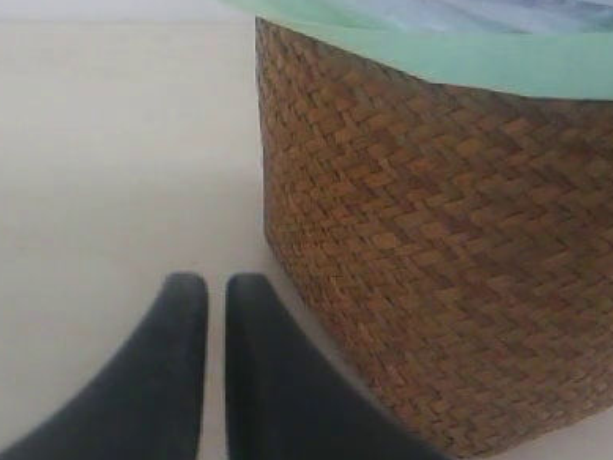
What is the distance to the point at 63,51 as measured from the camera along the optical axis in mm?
587

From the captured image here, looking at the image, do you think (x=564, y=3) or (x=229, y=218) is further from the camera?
(x=229, y=218)

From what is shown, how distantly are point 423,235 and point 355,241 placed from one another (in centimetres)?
4.0

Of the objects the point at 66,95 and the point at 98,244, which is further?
the point at 66,95

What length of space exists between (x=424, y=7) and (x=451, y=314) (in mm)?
120

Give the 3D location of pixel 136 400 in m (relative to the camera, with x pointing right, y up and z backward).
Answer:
(-0.018, -0.018, -0.083)

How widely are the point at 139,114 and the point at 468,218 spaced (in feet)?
1.056

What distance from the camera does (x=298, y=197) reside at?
1.094 ft

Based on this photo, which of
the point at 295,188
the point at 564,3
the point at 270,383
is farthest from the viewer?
the point at 295,188

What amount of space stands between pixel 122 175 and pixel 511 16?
0.312 metres

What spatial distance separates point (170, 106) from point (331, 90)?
0.927 ft

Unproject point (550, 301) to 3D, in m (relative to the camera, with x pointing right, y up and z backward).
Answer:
(0.080, -0.023, -0.271)

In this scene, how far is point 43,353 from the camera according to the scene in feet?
1.165

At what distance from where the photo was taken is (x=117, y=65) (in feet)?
1.886

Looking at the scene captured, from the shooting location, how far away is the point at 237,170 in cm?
47.8

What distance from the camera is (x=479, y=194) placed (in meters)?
0.249

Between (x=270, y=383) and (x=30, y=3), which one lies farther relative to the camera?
(x=30, y=3)

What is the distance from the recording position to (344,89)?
0.267m

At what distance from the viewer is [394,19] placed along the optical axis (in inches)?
8.36

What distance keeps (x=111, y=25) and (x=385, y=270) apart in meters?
0.425

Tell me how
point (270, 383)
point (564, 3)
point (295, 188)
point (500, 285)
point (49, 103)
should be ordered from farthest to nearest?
point (49, 103) → point (295, 188) → point (500, 285) → point (564, 3) → point (270, 383)

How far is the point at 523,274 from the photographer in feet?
0.866

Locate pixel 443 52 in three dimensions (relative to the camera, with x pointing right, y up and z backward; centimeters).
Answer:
(3.6, 4.7, -20.5)
